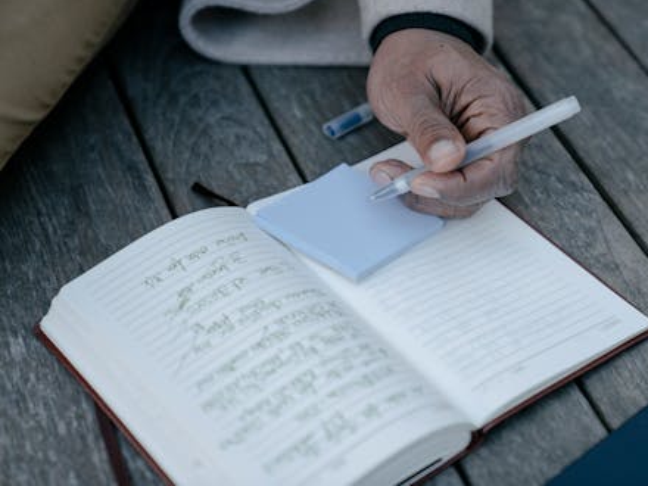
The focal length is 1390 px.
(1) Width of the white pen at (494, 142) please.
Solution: 9 mm.
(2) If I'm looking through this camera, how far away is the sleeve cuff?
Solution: 818 mm.
